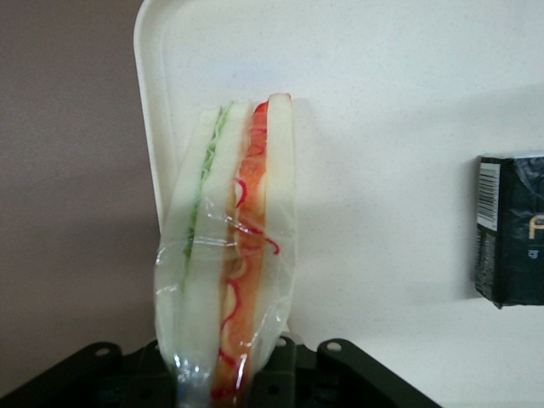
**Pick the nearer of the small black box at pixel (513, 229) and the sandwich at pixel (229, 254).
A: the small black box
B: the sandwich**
B

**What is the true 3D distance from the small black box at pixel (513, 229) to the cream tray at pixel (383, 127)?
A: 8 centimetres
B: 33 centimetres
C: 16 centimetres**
A

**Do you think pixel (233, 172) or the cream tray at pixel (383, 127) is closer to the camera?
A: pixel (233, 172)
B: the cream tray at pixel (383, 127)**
A

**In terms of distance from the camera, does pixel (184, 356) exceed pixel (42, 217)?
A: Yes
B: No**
B

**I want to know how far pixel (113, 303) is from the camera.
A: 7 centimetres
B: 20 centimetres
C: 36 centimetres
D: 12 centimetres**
B

